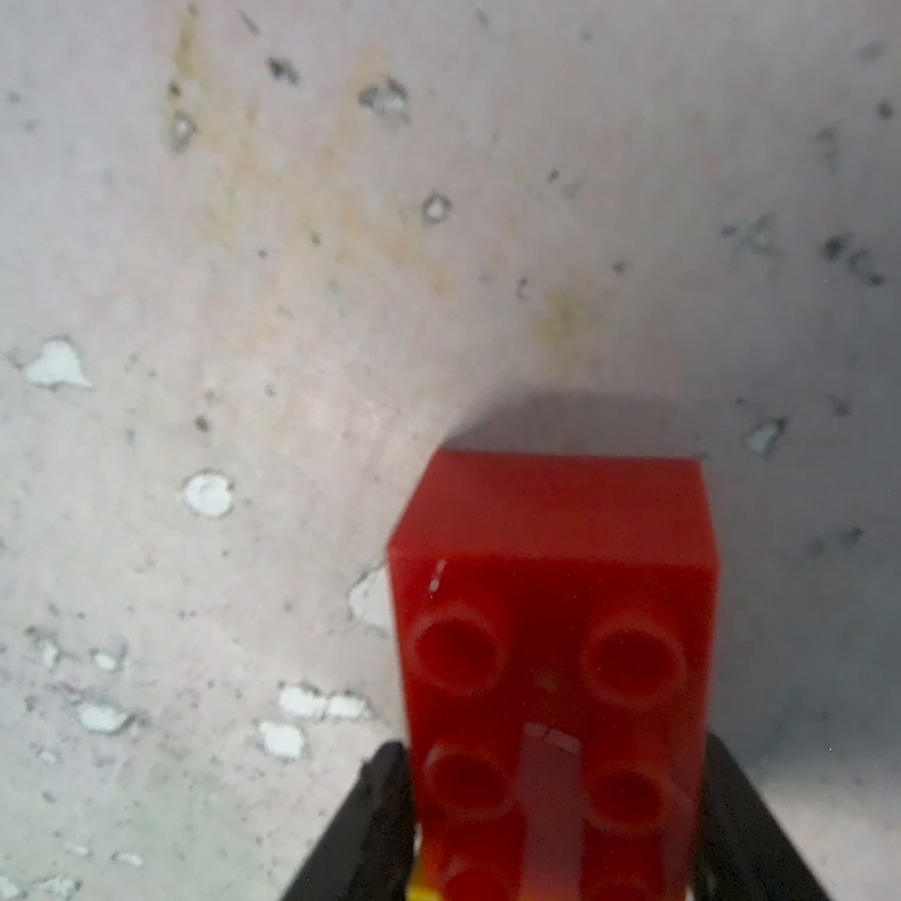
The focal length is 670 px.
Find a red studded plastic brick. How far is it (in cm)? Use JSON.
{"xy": [553, 557], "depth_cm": 6.2}
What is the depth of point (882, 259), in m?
0.069
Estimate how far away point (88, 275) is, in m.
0.081
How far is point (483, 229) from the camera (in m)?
0.073
